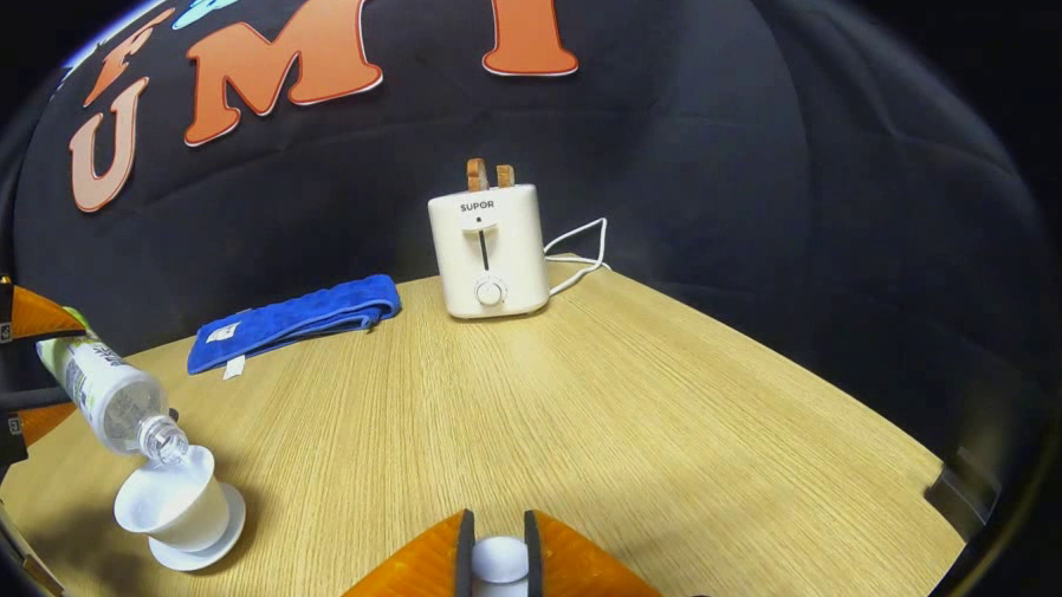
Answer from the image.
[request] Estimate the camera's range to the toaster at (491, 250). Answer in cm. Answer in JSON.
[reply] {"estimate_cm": 41}
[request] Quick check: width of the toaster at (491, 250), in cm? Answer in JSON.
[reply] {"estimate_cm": 12}
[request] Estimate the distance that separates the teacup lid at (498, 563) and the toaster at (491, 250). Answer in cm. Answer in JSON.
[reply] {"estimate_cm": 37}
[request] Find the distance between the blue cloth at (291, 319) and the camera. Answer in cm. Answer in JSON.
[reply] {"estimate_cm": 50}
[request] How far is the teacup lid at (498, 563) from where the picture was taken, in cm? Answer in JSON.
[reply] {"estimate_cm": 11}
